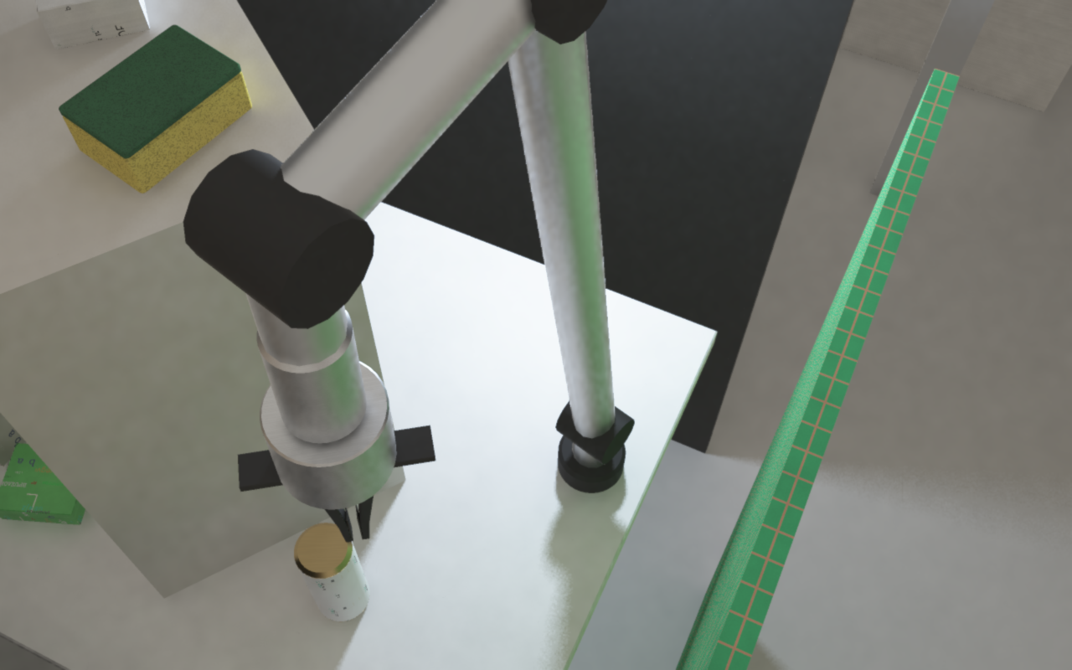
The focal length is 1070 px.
Query: Camera-to-sponge seen at (x=157, y=107) range (cm)?
Result: 68.5 cm
Query: From the spot at pixel (x=293, y=494), how far is the sponge seen at (x=157, y=107) (cm)?
Result: 27.0 cm
Query: What distance separates the box seen at (x=36, y=492) from the camera (cm)?
Result: 110.4 cm
Query: Which is closer to the camera if you compare the can seen at (x=332, y=572) and the spot at pixel (x=1028, y=254)?
Result: the can seen at (x=332, y=572)
Query: Is the spot at pixel (x=293, y=494) more remote from the camera than the spot at pixel (x=787, y=317)? Write 1 for yes and 0 for no.
Result: 0
Query: I wonder if the spot at pixel (x=680, y=91) is further away from the camera than the spot at pixel (x=609, y=430). Write 1 for yes and 0 for no.
Result: 1
Query: Can you tell how far the spot at pixel (x=441, y=643) is from the camera (cm)?
Result: 105.2 cm
Query: Does the spot at pixel (x=404, y=557) lie beyond 60 cm of the camera? Write 1 for yes and 0 for no.
Result: 1
